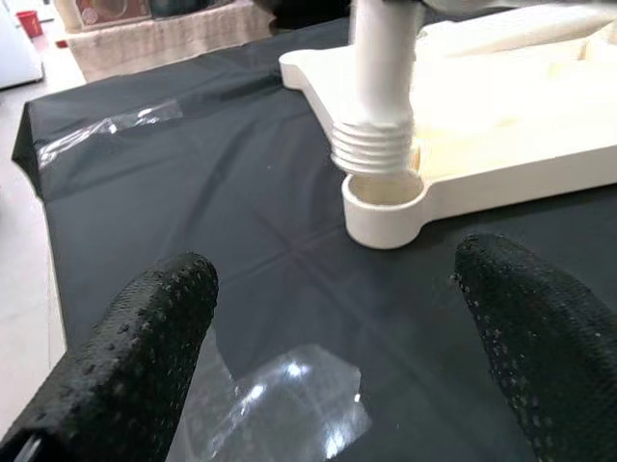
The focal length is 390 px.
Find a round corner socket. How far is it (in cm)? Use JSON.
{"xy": [384, 206], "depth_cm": 26.7}
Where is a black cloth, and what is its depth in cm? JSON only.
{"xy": [232, 182], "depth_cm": 35.3}
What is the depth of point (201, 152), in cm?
40.2
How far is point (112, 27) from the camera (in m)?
1.070
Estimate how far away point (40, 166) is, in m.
0.425
